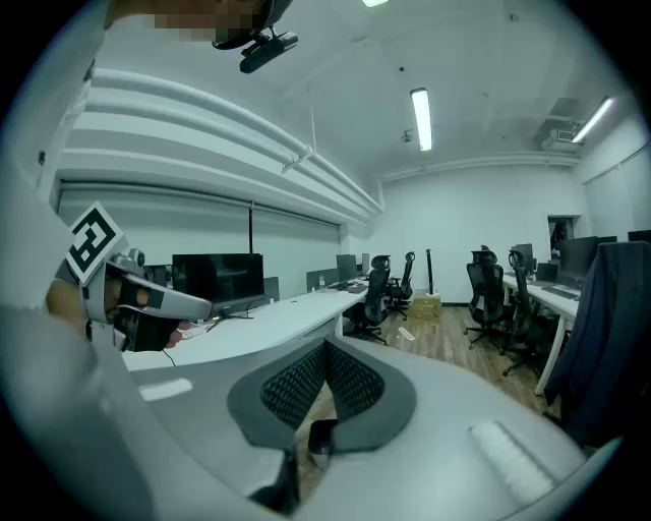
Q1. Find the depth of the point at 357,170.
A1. 309.7cm

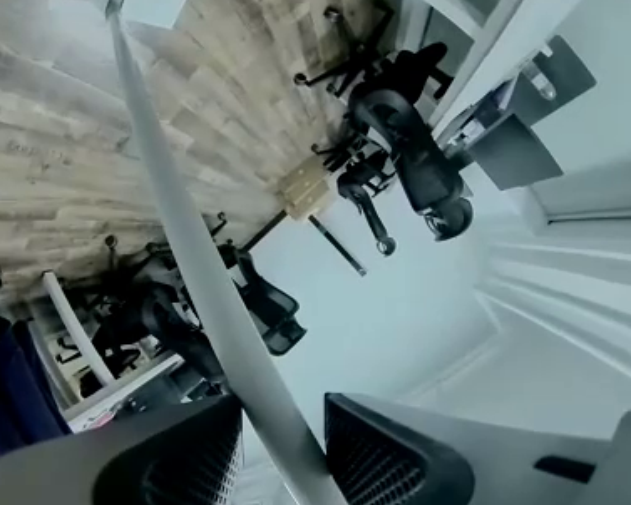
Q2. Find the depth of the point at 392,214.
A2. 285.8cm

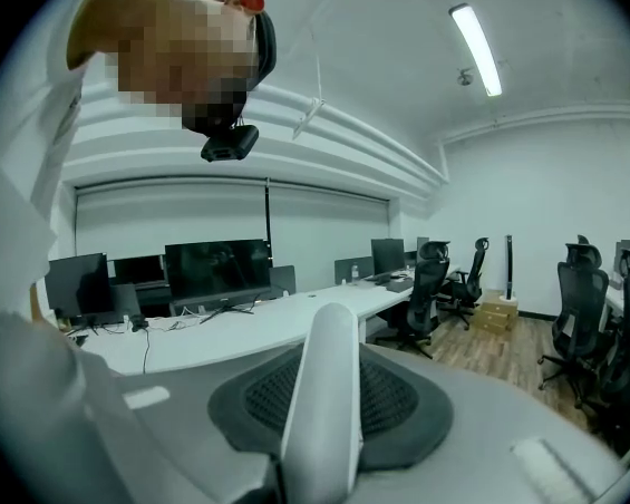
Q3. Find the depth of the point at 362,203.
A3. 210.7cm

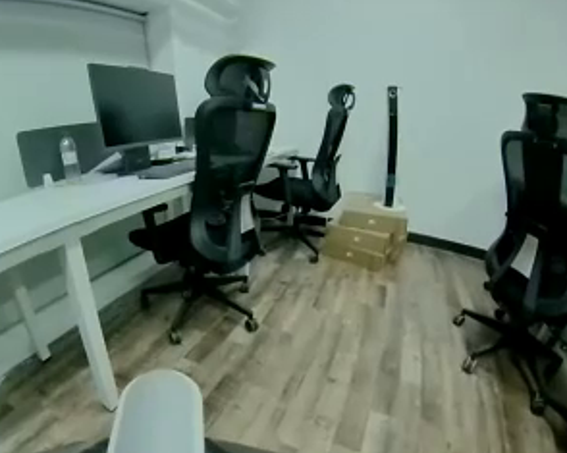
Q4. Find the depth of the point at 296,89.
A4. 265.3cm

